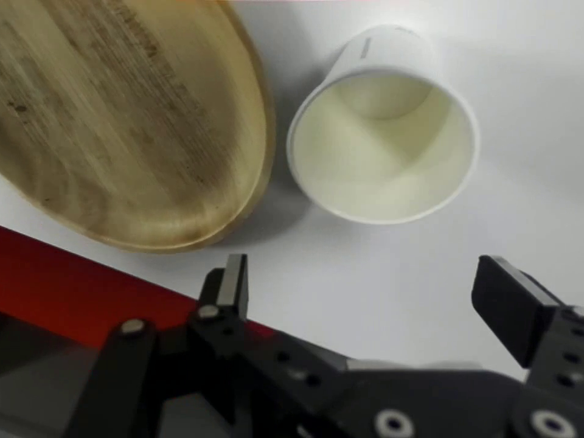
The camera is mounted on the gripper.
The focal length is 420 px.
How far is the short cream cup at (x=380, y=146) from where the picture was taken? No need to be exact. Approximately 25 cm.
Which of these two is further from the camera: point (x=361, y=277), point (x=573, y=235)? Probably point (x=361, y=277).
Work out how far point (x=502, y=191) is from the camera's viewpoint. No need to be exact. 29 cm or so.
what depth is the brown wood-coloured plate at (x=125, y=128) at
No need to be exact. The brown wood-coloured plate at (x=125, y=128) sits about 31 cm away.
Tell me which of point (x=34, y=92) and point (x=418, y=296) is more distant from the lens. point (x=418, y=296)
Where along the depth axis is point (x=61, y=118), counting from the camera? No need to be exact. Around 31 cm.
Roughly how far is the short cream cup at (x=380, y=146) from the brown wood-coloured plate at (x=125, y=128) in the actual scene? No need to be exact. My estimate is 19 cm.
